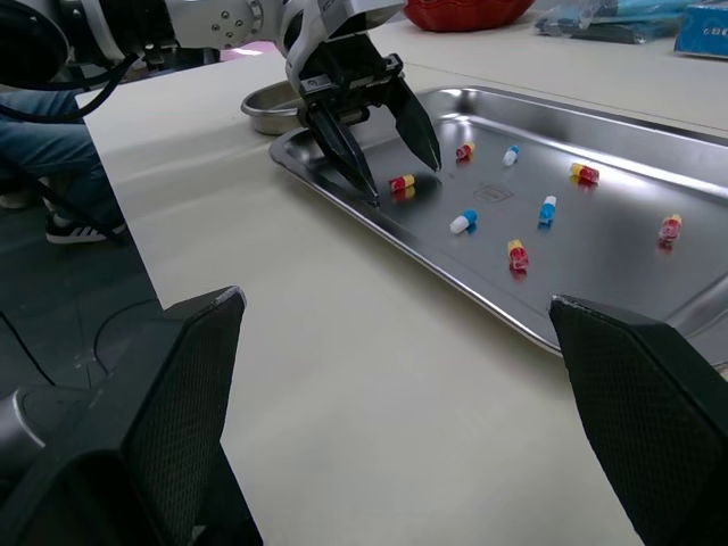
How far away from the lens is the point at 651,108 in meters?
0.389

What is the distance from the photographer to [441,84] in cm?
53.0

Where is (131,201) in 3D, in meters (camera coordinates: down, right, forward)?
(-0.057, -0.181, 0.344)

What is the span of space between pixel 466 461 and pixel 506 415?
0.023 m

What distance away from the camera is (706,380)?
6.4 cm

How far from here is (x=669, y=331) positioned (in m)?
0.074

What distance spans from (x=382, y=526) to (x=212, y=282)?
6.39 inches

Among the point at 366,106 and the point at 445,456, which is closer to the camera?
the point at 445,456

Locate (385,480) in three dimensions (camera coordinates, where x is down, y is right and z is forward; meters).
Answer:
(0.066, 0.007, 0.142)

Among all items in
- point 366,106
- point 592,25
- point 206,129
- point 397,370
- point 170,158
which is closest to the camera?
point 397,370

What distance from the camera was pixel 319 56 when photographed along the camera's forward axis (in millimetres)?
295

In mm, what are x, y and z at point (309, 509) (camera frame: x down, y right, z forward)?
(73, -17, 137)

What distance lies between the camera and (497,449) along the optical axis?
0.475 ft

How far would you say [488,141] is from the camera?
0.362 m

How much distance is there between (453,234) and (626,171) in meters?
0.141

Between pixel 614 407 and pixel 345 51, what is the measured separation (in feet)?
0.937

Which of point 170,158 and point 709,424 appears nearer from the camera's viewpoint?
point 709,424

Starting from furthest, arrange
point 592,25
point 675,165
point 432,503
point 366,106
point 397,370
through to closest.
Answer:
point 592,25 → point 366,106 → point 675,165 → point 397,370 → point 432,503

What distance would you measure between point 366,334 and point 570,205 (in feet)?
0.522

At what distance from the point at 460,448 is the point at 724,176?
0.811 ft

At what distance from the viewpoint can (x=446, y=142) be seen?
0.365 metres

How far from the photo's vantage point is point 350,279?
0.232m
